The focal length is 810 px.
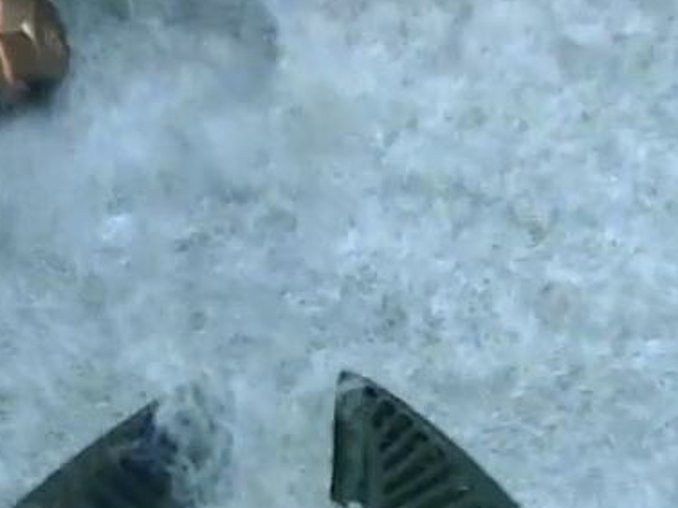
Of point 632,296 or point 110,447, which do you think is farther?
point 632,296

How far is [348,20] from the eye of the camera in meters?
0.136

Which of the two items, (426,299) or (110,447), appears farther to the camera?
(426,299)

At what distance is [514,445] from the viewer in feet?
0.485

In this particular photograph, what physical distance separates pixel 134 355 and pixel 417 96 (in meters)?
0.067

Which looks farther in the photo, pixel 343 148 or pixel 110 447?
pixel 343 148

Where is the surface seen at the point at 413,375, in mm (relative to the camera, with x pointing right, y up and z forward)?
(13, -21, 143)

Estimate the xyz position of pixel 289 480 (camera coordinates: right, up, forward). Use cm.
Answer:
(-0.9, -4.1, 14.9)

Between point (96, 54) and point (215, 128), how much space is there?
24 mm

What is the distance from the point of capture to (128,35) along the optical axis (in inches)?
5.37

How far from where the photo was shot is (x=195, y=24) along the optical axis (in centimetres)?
13.6

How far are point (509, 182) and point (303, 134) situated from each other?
36mm

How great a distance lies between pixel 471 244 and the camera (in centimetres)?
13.9

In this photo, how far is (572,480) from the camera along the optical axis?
0.151 m

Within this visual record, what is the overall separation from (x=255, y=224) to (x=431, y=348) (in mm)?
38

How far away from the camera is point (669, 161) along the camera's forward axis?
0.457ft

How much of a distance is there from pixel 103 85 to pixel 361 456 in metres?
0.075

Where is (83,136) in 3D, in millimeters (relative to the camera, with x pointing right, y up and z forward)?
(-44, 20, 138)

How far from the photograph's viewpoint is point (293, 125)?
0.451ft

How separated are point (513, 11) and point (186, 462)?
3.50 inches

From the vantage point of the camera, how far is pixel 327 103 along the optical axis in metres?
0.137
